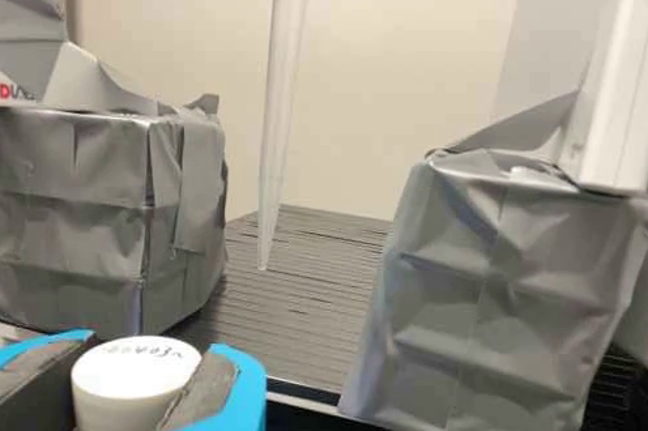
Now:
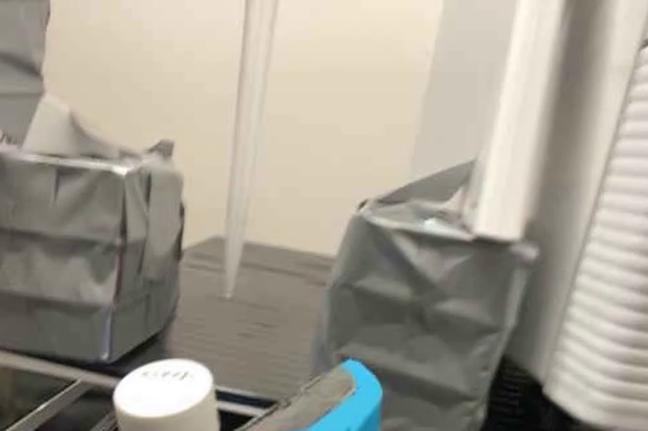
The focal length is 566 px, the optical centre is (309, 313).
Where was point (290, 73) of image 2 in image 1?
[355, 23]
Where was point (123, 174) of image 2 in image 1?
[146, 127]
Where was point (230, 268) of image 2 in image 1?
[263, 234]
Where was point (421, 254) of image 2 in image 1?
[503, 213]
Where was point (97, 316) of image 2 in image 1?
[124, 292]
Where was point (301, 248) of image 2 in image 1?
[366, 217]
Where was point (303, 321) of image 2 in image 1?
[363, 297]
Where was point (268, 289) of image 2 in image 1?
[326, 260]
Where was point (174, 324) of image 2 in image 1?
[219, 301]
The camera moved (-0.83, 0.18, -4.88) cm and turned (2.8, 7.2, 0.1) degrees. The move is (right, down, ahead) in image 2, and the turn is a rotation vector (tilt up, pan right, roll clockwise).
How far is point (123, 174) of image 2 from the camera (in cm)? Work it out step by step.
Match in image 1: (146, 127)
Lens distortion: small
Corrected for the turn = (146, 127) rotated by (-2.8, -7.2, -0.1) degrees = (68, 150)
Shift in x = 68 - 123 = -55 px
Pixels from centre = 68 - 309 = -241 px
Depth = (focal length * move right - pixels from centre * move ahead) / shift = (566 * (-0.83) - (-241) * (-4.88)) / (-55) = (-469.78 - 1176.08) / (-55) = -1645.86 / (-55) = 29.9 cm
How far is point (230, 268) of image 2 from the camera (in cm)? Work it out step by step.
Match in image 1: (263, 234)
Lens distortion: small
Corrected for the turn = (263, 234) rotated by (-2.8, -7.2, -0.1) degrees = (191, 261)
Shift in x = 191 - 230 = -39 px
Pixels from centre = 191 - 309 = -118 px
Depth = (focal length * move right - pixels from centre * move ahead) / shift = (566 * (-0.83) - (-118) * (-4.88)) / (-39) = (-469.78 - 575.84) / (-39) = -1045.62 / (-39) = 26.8 cm
